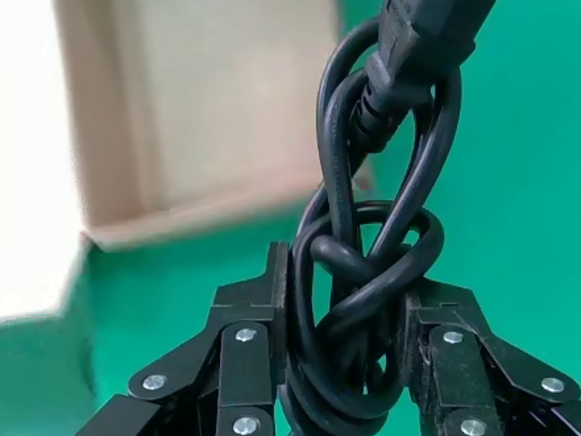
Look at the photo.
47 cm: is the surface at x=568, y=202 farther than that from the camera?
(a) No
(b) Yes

a

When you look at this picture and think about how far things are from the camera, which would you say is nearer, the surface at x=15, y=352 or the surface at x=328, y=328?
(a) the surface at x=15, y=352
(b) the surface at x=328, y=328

b

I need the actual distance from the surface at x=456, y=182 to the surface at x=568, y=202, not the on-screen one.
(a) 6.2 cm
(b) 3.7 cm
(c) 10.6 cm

a

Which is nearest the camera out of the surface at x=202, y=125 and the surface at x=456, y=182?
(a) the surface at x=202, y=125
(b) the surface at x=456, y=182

b

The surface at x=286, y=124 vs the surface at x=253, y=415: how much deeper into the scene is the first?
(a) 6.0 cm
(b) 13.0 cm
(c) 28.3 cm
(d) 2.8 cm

c

